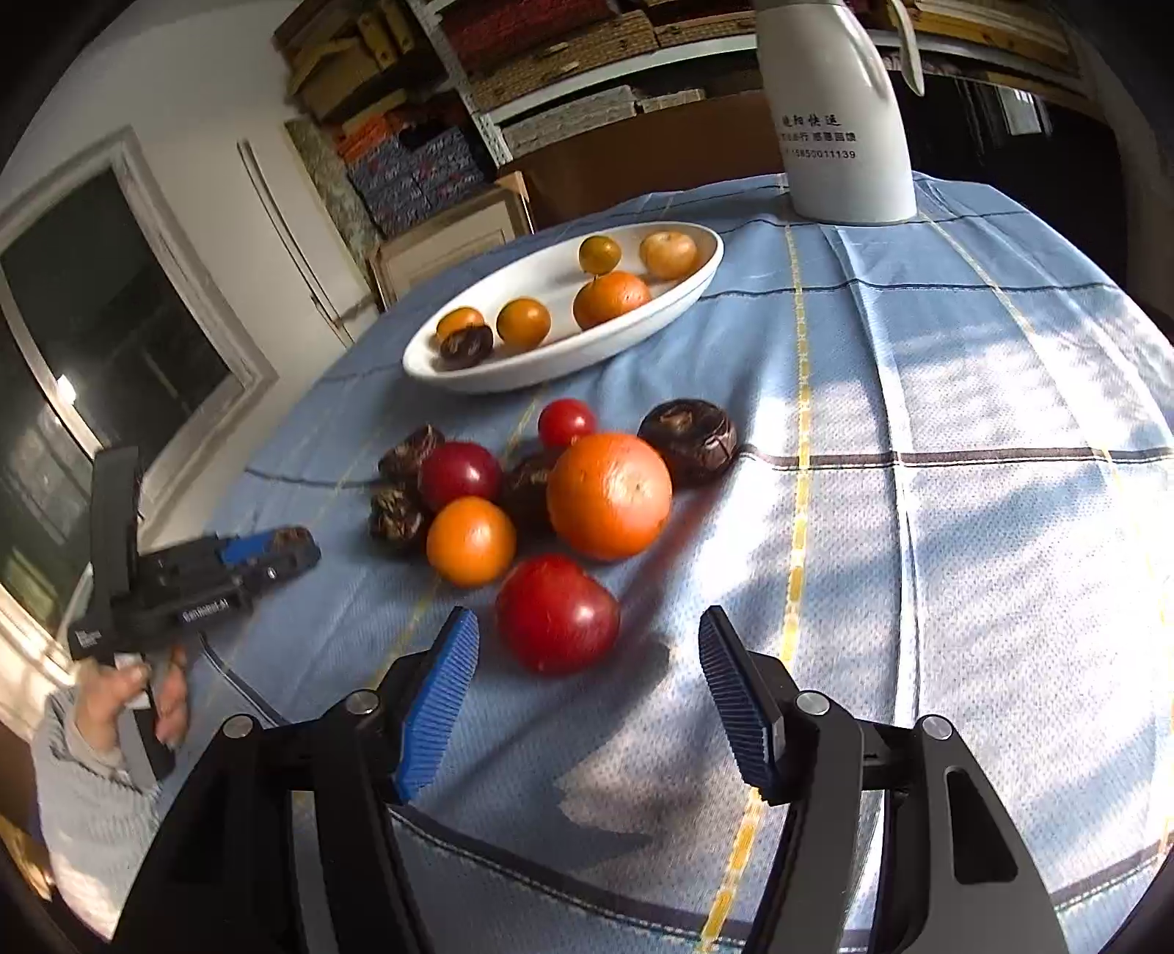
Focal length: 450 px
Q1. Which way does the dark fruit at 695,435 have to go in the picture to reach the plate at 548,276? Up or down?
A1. Up

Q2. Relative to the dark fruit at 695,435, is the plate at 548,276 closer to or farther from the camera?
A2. Farther

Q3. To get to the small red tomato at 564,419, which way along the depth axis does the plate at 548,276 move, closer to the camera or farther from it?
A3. Closer

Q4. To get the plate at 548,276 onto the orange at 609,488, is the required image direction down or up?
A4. Down

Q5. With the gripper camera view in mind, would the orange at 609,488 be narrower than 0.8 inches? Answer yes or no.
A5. No

